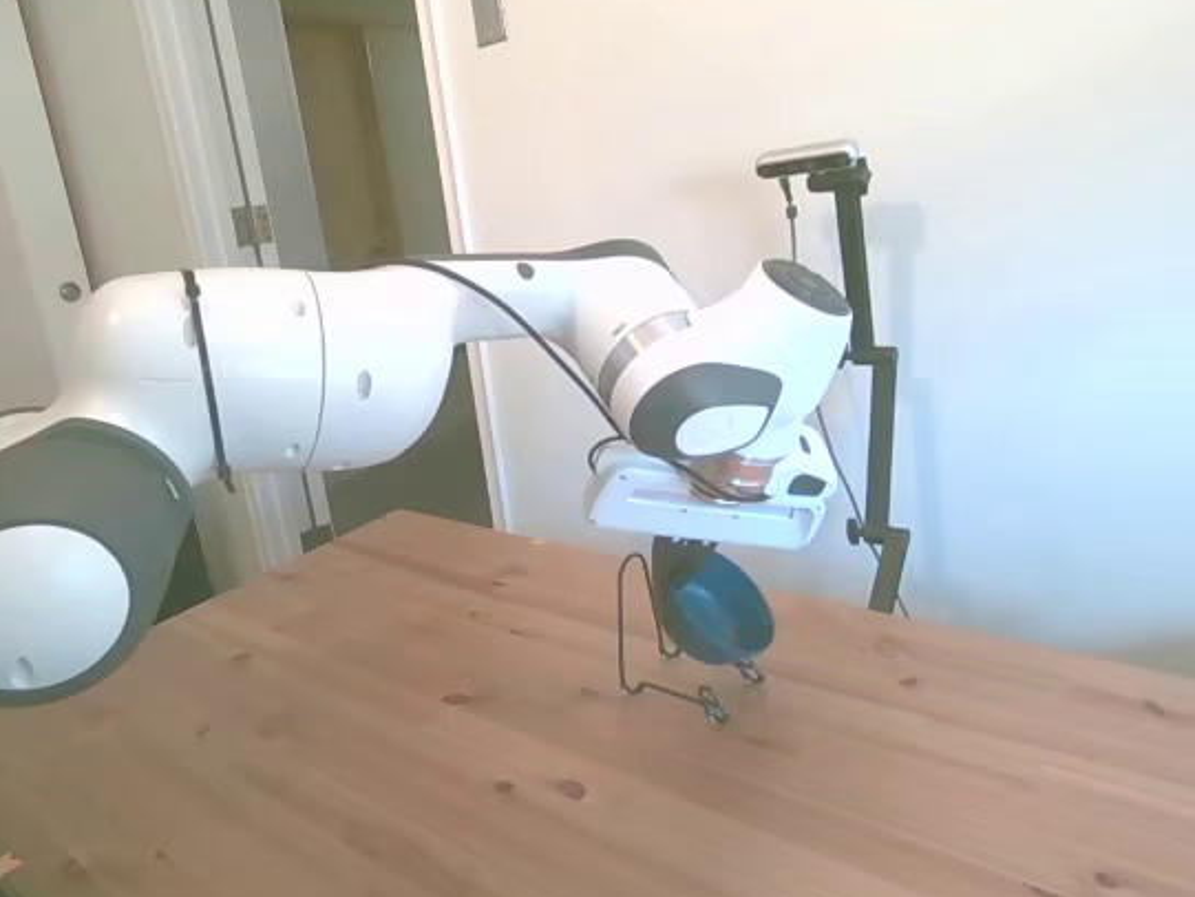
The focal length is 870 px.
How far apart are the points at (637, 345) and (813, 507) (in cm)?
24.0
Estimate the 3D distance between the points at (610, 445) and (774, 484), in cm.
12.8
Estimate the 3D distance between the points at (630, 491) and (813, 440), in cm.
15.6
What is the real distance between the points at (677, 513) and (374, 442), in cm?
33.9
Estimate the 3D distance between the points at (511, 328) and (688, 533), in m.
0.251
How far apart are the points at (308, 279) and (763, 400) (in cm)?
29.9
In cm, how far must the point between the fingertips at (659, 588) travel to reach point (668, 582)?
2.7
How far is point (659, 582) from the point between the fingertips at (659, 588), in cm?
2.7
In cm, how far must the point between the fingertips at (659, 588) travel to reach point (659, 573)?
3.9
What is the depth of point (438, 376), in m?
0.468
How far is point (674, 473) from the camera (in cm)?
68.4
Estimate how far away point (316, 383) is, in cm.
43.6
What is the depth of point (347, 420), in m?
0.433
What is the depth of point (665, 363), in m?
0.549
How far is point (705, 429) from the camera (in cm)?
56.4
